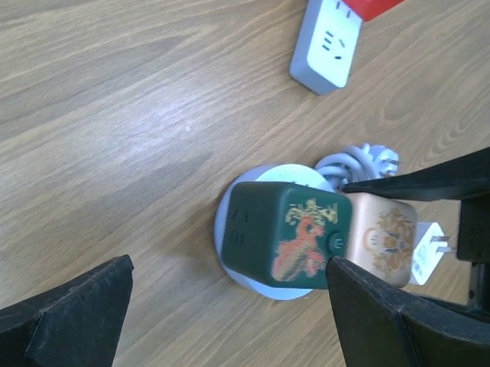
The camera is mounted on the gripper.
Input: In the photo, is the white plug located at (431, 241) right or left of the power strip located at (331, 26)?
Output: right
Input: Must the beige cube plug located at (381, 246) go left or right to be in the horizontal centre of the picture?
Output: left
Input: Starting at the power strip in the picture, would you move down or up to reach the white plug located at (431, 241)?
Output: down
